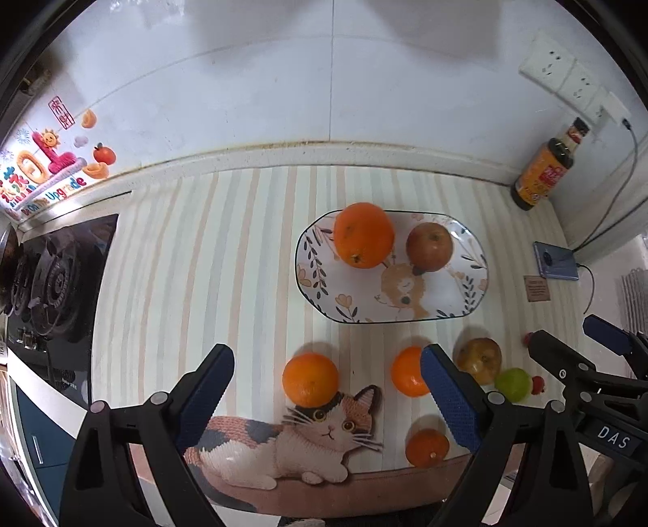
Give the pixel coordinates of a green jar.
I can't spot any green jar.

Find an apple. Give the pixel, then the depth in cm.
column 429, row 246, 28.3 cm

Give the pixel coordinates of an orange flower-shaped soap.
There isn't an orange flower-shaped soap in this view.

Where along the depth axis is the spot at pixel column 367, row 106, counting from the camera? [cm]
29.6 cm

Checking: how far is the plate from my camera right now? [cm]
29.7 cm

